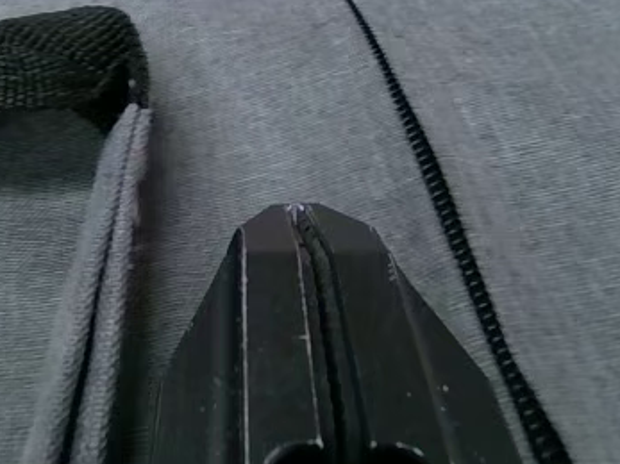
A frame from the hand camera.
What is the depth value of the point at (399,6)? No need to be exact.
The point at (399,6) sits about 5 inches away.
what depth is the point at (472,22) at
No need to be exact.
It's about 5 inches away.
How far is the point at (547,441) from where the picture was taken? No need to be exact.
Looks like 3 inches.
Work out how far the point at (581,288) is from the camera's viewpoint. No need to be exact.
It's about 4 inches away.
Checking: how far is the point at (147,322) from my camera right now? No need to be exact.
Roughly 4 inches.
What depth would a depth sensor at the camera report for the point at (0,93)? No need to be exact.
The camera is 4 inches from the point at (0,93).
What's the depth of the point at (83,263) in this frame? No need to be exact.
Depth: 4 inches.
